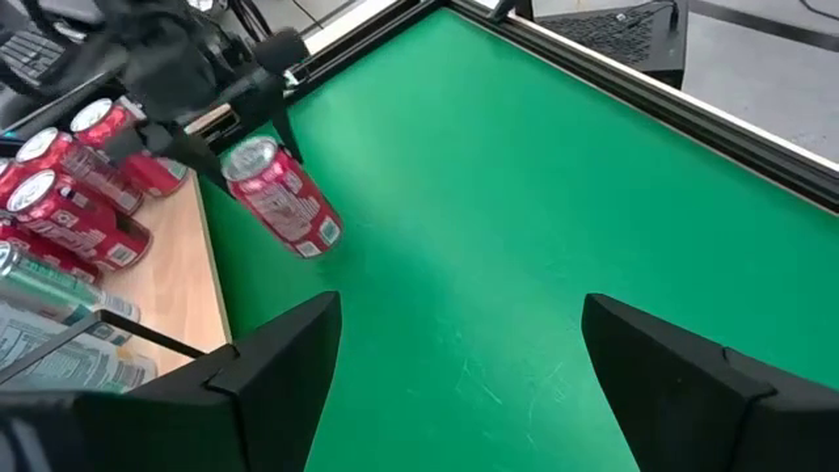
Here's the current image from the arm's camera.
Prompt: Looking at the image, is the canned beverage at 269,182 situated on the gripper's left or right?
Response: left

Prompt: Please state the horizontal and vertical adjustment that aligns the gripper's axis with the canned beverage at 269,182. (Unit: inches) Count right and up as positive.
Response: [-5.7, -1.1]

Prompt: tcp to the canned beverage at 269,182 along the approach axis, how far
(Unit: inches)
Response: 10.4

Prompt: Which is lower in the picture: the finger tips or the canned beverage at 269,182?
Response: the finger tips

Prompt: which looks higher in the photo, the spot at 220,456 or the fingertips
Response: the fingertips

